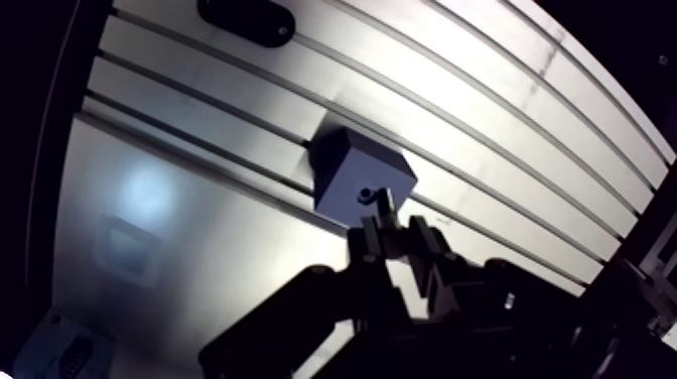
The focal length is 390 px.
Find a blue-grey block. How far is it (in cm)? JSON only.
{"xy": [358, 164], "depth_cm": 35.0}
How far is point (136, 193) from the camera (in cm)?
41.8
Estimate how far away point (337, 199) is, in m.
0.363
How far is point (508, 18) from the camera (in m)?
0.357
